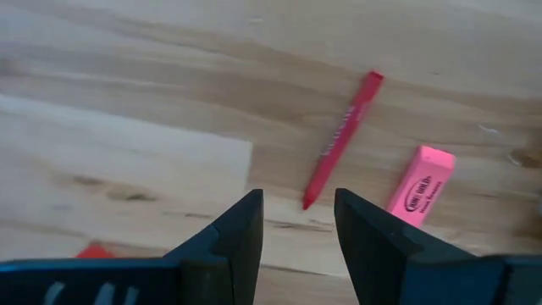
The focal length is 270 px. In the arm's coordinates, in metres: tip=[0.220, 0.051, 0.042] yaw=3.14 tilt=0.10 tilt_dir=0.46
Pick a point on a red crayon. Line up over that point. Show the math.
Red crayon: at (342, 139)
Spot straight below the gripper: (302, 147)
Error right in the image ≈ 0.023 m
Error up in the image ≈ 0.005 m
Image right, in the arm's axes = (cos(yaw), sin(yaw)) = (cos(3.14), sin(3.14)) = (-1.000, 0.002)
Image up, in the arm's axes = (-sin(yaw), cos(yaw)) = (-0.002, -1.000)
Move = error right × image right + error up × image up = 0.023 × (-1.000, 0.002) + 0.005 × (-0.002, -1.000) = (-0.023, -0.005) m
Target = tip + move = (0.220, 0.051) + (-0.023, -0.005) = (0.197, 0.046) m
Length of the move = √((-0.023)² + (-0.005)²) = 0.024 m
Lined up already (within 0.02 m)? 0.024 ≥ 0.02, so no
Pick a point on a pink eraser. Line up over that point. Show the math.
Pink eraser: at (421, 180)
Spot straight below the gripper: (302, 147)
Error right in the image ≈ 0.071 m
Error up in the image ≈ -0.019 m
Image right, in the arm's axes = (cos(yaw), sin(yaw)) = (cos(3.14), sin(3.14)) = (-1.000, 0.002)
Image up, in the arm's axes = (-sin(yaw), cos(yaw)) = (-0.002, -1.000)
Move = error right × image right + error up × image up = 0.071 × (-1.000, 0.002) + (-0.019) × (-0.002, -1.000) = (-0.071, 0.019) m
Target = tip + move = (0.220, 0.051) + (-0.071, 0.019) = (0.149, 0.070) m
Length of the move = √((-0.071)² + 0.019²) = 0.073 m
Lined up already (within 0.02 m)? 0.073 ≥ 0.02, so no
